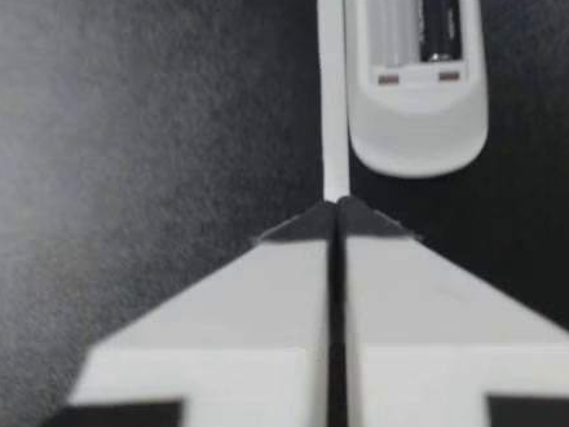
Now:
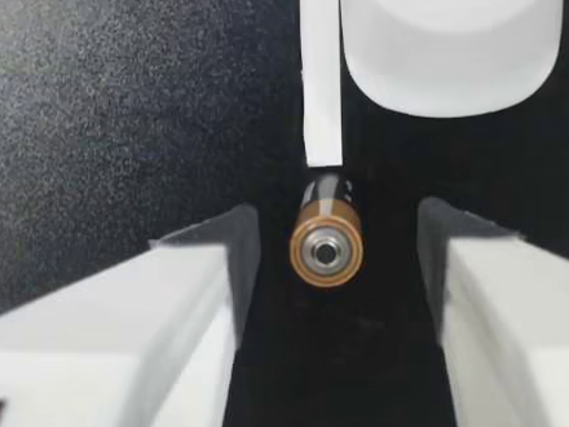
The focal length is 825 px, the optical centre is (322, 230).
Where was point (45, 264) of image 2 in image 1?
[143, 285]
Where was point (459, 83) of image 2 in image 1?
[424, 151]
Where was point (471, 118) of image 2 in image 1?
[435, 184]
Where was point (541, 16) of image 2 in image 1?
[471, 105]
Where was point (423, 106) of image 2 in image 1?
[402, 167]
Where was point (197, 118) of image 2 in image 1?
[253, 184]
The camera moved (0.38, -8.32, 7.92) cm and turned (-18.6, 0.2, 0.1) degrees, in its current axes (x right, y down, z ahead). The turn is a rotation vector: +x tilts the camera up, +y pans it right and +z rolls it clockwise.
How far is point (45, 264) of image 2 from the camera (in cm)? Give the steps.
Match in image 1: (143, 285)
Lens distortion: small
Corrected for the turn = (143, 285) rotated by (18.6, -0.2, -0.1) degrees = (134, 13)
Disparity in y = 13 - 264 = -251 px
Pixels from centre = 13 - 230 = -217 px
Depth = (focal length * move down - pixels from centre * move ahead) / disparity = (825 * (-8.32) - (-217) * 7.92) / (-251) = (-6864 - (-1718.64)) / (-251) = -5145.36 / (-251) = 20.5 cm
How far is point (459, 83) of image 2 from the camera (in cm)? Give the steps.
Match in image 1: (424, 151)
Lens distortion: small
Corrected for the turn = (424, 151) rotated by (18.6, -0.2, -0.1) degrees = (430, -139)
Disparity in y = -139 - 83 = -222 px
Pixels from centre = -139 - 230 = -369 px
Depth = (focal length * move down - pixels from centre * move ahead) / disparity = (825 * (-8.32) - (-369) * 7.92) / (-222) = (-6864 - (-2922.48)) / (-222) = -3941.52 / (-222) = 17.8 cm
